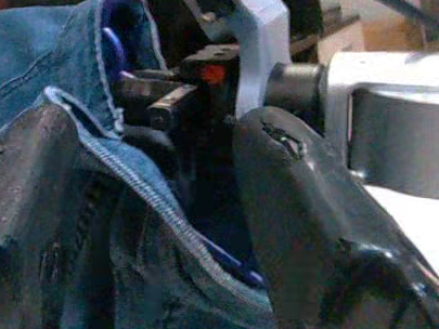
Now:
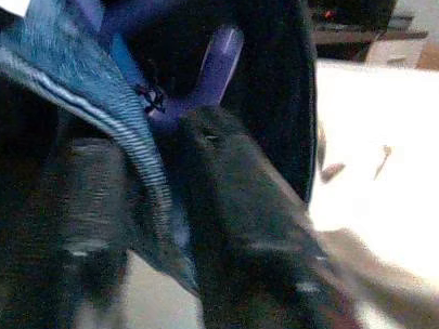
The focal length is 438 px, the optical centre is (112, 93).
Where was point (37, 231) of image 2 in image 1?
on the gripper
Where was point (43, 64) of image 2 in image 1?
moved
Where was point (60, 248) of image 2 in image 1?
on the gripper
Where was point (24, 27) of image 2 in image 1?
moved
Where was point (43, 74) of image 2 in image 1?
moved
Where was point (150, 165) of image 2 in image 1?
moved
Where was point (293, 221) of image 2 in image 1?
on the gripper
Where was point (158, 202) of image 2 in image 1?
moved
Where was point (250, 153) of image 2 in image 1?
on the gripper
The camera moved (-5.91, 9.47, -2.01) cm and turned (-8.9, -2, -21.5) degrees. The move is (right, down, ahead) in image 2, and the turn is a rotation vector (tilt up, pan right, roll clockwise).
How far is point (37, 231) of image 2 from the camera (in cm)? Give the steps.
Same point in image 1: it moves with the camera, so can't triangulate
Depth ≈ 6.0 cm
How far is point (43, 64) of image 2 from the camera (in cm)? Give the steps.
Same point in image 1: it moved, so can't triangulate
Depth ≈ 8.0 cm
